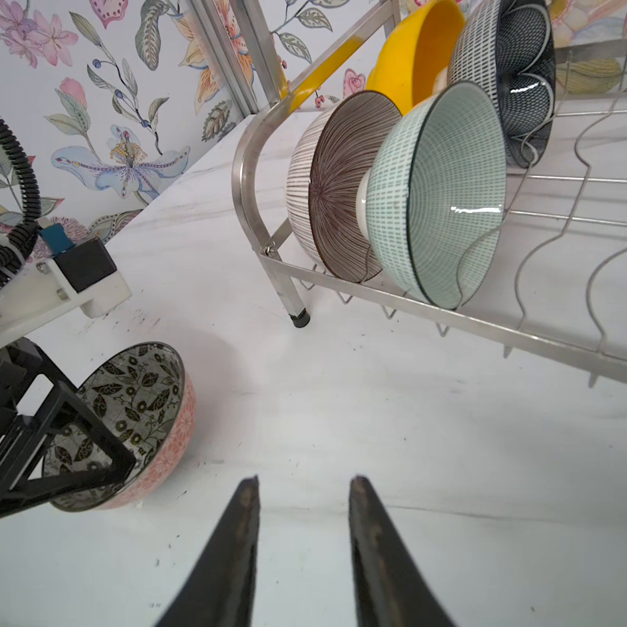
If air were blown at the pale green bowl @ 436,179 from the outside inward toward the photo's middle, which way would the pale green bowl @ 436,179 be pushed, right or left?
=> Left
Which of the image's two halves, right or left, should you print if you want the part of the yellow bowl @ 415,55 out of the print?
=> Left
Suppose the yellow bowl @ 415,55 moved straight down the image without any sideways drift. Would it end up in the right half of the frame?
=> Yes
